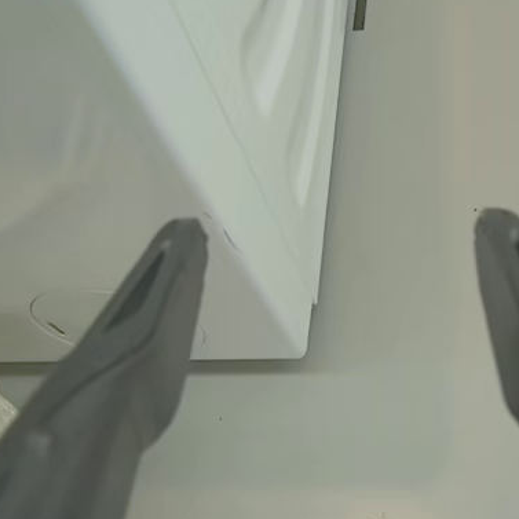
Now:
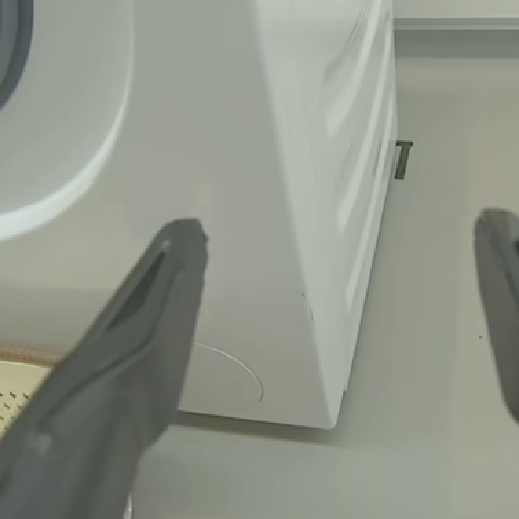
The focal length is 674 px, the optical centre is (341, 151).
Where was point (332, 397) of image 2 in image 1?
[293, 323]
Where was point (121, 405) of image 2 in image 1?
on the gripper
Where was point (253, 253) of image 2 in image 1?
[117, 174]
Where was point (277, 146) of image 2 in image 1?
[79, 7]
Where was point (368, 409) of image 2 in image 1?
[347, 320]
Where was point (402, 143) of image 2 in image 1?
out of view
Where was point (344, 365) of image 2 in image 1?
[308, 275]
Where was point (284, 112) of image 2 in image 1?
out of view
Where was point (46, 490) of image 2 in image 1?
on the gripper
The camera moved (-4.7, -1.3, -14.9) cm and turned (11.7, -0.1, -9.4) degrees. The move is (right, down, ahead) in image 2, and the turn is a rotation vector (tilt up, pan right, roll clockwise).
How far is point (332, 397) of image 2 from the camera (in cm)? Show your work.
In image 1: (293, 323)
Lens distortion: small
Without the rotation = (293, 323) rotated by (-11.7, 0.1, 9.4) degrees = (249, 468)
Parallax in x = 249 - 332 = -83 px
Pixels from centre = 249 - 341 = -92 px
Depth = (focal length * move right - pixels from centre * move ahead) / parallax = (674 * (-4.7) - (-92) * (-14.9)) / (-83) = (-3167.8 - 1370.8) / (-83) = -4538.6 / (-83) = 54.7 cm
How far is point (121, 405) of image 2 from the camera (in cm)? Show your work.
In image 1: it moves with the camera, so can't triangulate
Depth by eye: about 7.6 cm
